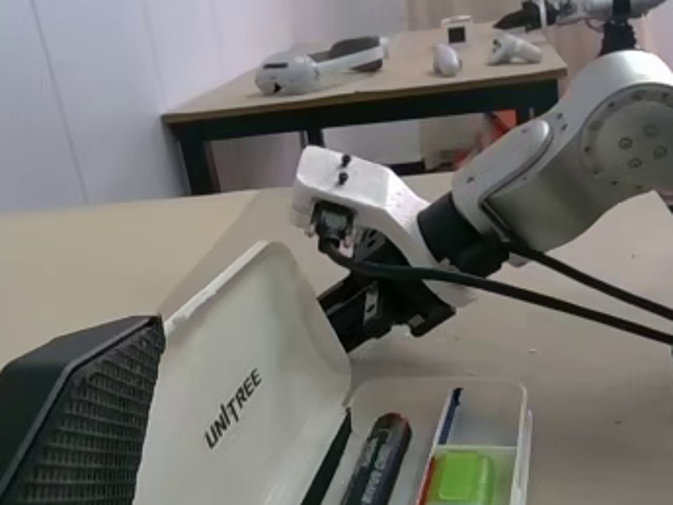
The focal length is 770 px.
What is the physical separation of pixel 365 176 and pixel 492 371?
116mm

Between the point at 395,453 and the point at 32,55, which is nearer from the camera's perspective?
the point at 395,453

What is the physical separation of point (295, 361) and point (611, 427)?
138mm

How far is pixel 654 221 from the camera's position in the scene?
552 mm

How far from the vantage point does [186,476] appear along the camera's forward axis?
258 millimetres

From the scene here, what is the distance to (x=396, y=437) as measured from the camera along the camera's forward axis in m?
0.32

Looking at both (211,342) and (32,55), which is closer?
(211,342)

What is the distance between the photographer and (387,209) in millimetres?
365

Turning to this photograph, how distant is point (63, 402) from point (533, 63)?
4.050ft

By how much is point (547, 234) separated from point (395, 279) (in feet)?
0.25

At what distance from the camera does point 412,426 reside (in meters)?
0.35

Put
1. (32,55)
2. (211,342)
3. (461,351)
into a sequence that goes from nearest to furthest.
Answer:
(211,342), (461,351), (32,55)

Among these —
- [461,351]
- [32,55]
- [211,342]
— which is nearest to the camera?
[211,342]

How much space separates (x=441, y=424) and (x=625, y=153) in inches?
5.59

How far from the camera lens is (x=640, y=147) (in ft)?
1.08

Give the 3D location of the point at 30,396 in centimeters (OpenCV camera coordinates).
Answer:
(-2.8, 1.3, 7.1)

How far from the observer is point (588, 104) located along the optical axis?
33.2 centimetres

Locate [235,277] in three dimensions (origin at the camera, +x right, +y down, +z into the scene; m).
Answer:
(-0.039, 0.010, 0.304)

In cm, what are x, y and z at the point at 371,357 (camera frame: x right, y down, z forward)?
(2.0, 5.9, 42.3)

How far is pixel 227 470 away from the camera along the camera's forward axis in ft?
0.92

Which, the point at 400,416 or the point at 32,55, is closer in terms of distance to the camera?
the point at 400,416

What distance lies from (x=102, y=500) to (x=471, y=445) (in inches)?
10.25

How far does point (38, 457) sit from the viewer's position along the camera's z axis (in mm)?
66
